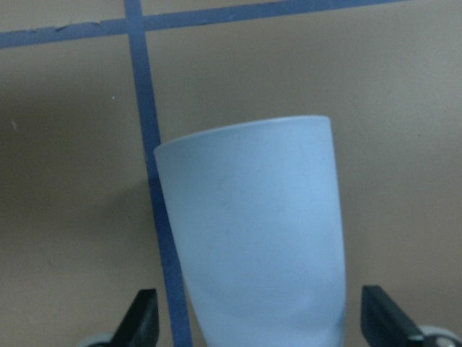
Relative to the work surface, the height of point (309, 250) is 0.057 m.
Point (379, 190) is 0.000 m above the work surface.
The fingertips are 0.056 m off the work surface.
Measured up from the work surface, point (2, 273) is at 0.000 m.
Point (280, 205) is 0.063 m above the work surface.
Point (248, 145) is 0.066 m above the work surface.
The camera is 0.218 m above the work surface.
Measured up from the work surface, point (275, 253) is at 0.060 m.
